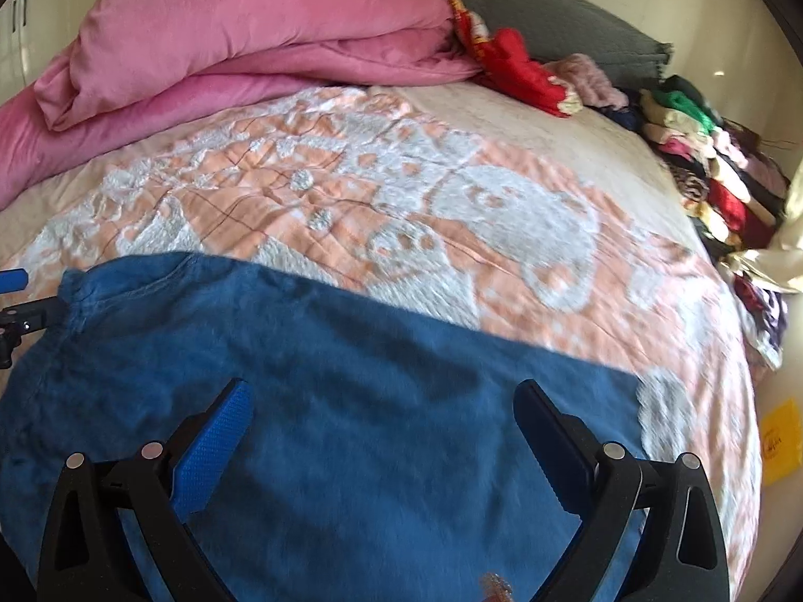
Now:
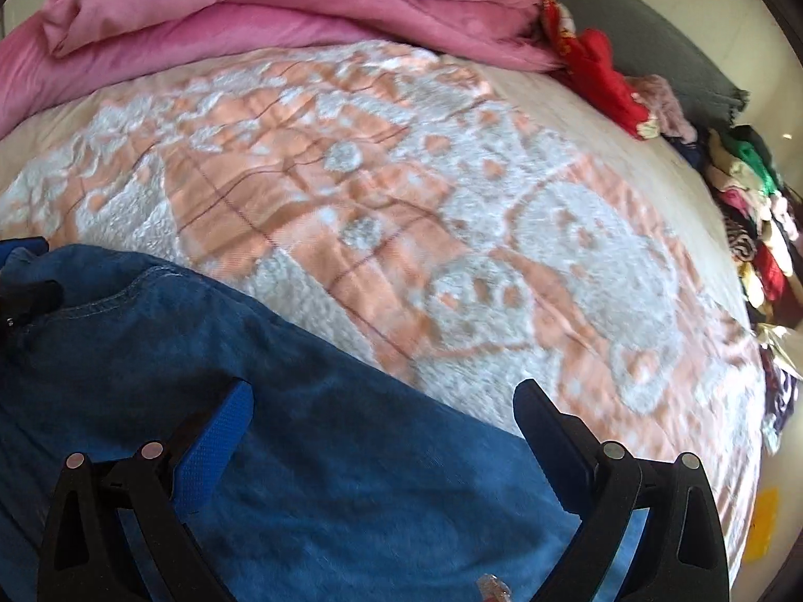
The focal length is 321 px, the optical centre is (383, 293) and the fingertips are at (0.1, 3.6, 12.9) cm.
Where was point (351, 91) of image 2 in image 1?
[299, 134]
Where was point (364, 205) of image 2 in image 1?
[319, 204]
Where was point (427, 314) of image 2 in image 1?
[370, 260]
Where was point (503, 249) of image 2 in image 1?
[415, 213]
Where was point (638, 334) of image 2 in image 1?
[543, 253]
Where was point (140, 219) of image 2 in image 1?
[171, 239]
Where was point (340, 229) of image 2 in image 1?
[307, 221]
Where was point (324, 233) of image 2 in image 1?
[297, 225]
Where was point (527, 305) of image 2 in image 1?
[439, 246]
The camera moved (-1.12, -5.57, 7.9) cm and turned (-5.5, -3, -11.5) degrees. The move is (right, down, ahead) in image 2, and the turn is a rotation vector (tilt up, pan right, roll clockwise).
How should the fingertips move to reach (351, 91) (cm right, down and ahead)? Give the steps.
In image 1: (299, 134)
Lens distortion: too large to triangulate
Depth by eye ≈ 23.2 cm
Right of the camera ≈ -2.7 cm
Down from the camera ≈ -17.1 cm
From the fingertips = (right, down, depth) - fingertips = (-2.7, -17.1, 23.2) - (0.1, 3.6, 12.9) = (-2.8, -20.7, 10.3) cm
Between the fingers? no
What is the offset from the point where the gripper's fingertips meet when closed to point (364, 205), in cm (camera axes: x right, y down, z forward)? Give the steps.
In image 1: (319, 204)
Lens distortion: too large to triangulate
Depth by eye ≈ 16.6 cm
Right of the camera ≈ -1.0 cm
Down from the camera ≈ -4.7 cm
From the fingertips = (right, down, depth) - fingertips = (-1.0, -4.7, 16.6) - (0.1, 3.6, 12.9) = (-1.1, -8.3, 3.7) cm
Between the fingers? no
